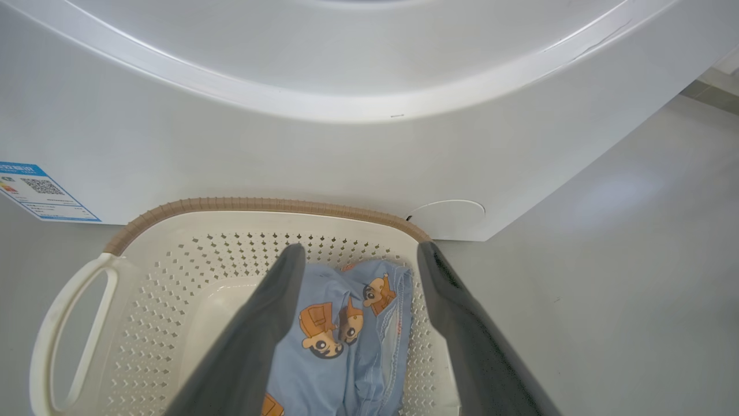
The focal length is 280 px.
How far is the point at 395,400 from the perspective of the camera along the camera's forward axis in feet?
0.786

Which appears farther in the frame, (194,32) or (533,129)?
(533,129)

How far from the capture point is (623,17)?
0.510ft

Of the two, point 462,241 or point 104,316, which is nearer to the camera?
point 104,316

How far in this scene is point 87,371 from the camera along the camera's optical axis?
0.177 metres

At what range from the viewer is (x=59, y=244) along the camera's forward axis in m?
0.308

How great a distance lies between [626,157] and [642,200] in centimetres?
14.2

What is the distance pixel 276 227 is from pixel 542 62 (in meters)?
0.254

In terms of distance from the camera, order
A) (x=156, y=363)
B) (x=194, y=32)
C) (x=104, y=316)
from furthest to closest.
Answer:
(x=156, y=363), (x=104, y=316), (x=194, y=32)

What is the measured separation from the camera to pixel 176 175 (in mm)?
242

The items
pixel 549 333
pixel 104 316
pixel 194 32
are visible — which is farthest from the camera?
pixel 549 333

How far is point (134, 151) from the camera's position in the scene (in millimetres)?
214

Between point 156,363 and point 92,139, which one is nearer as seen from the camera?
point 92,139

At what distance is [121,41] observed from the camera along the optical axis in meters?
0.151

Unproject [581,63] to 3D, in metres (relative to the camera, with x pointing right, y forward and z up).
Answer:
(0.135, 0.175, 0.089)

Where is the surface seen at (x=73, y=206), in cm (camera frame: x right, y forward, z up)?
(-30.3, 27.9, -0.3)

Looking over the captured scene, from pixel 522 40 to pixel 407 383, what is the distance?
0.298 metres

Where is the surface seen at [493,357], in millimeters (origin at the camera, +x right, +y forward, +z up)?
(27, 60, -33)

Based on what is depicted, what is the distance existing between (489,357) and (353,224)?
0.224 meters

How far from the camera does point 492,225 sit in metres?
0.387

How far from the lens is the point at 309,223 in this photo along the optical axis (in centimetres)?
27.8

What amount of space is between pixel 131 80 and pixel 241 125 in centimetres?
6.5

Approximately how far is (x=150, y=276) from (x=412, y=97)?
0.865 feet
